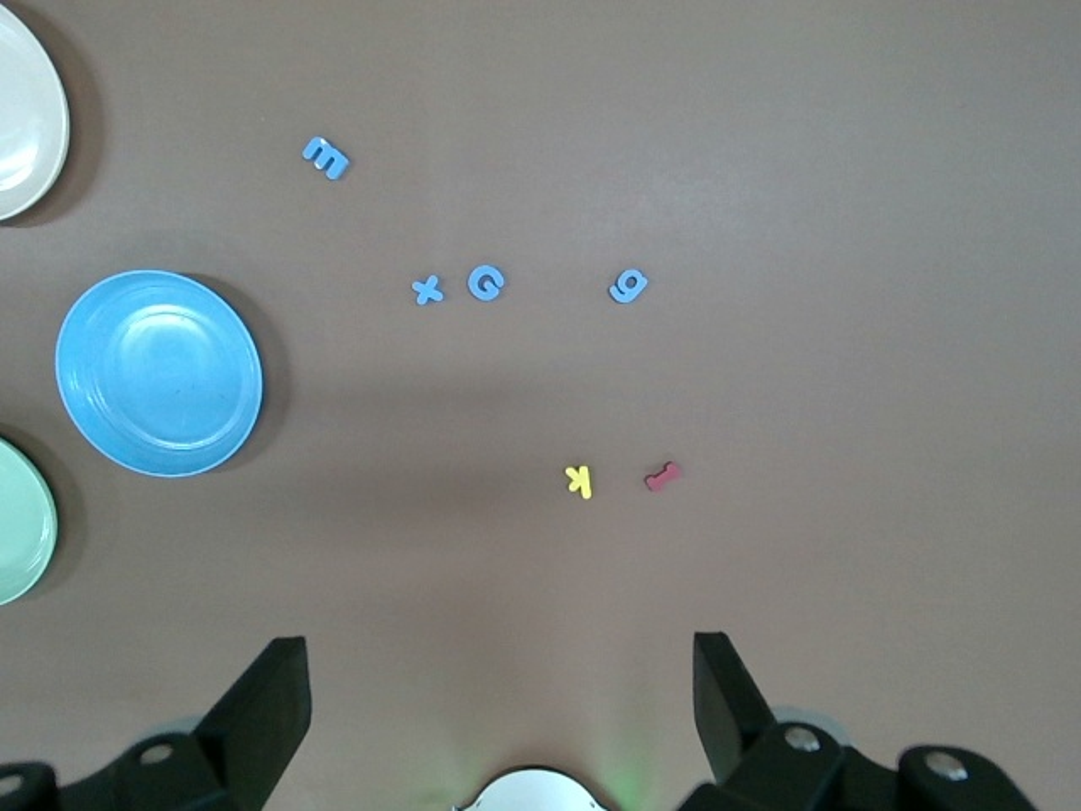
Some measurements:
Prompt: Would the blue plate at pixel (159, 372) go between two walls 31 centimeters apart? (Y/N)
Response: Y

